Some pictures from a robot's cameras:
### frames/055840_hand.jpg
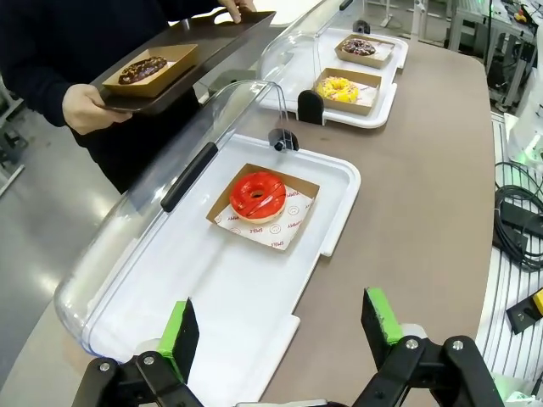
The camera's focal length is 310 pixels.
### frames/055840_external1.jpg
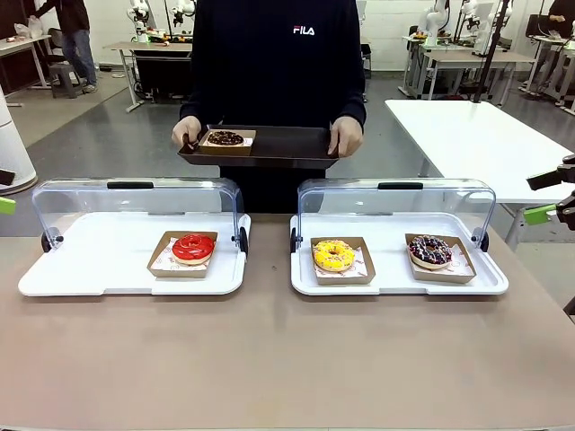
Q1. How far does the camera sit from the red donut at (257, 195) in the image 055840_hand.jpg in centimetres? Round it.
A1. That's 49 centimeters.

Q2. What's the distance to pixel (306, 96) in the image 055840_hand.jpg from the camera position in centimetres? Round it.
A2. I'd estimate 59 centimeters.

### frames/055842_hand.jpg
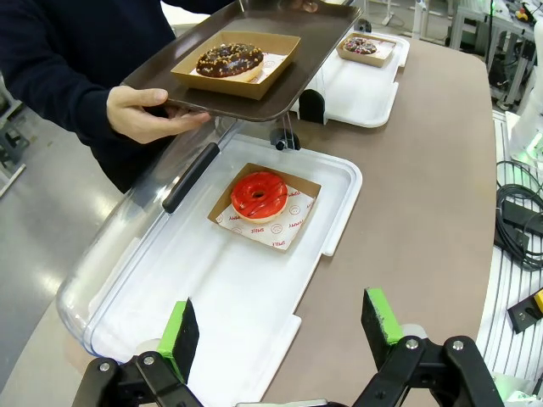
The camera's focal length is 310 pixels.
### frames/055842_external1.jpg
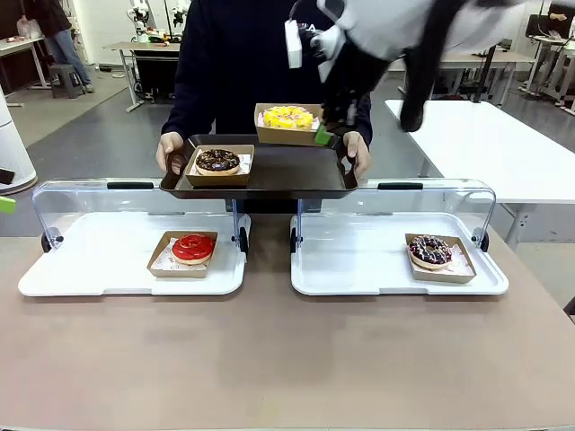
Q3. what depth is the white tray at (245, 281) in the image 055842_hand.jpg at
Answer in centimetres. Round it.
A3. Maybe 44 centimeters.

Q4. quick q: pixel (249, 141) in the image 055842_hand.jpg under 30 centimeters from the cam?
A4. No

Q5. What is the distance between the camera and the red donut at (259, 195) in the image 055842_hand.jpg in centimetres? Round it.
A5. It's roughly 49 centimeters from the lens.

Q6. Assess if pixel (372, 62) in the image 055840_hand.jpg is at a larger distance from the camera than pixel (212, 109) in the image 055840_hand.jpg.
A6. Yes

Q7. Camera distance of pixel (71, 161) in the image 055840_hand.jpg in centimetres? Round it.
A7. 219 centimeters or so.

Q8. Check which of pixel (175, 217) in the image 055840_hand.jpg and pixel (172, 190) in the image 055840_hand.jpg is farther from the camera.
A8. I think pixel (175, 217) in the image 055840_hand.jpg.

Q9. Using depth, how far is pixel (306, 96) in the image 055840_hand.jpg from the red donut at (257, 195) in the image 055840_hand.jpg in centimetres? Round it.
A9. About 24 centimeters, straight-line.

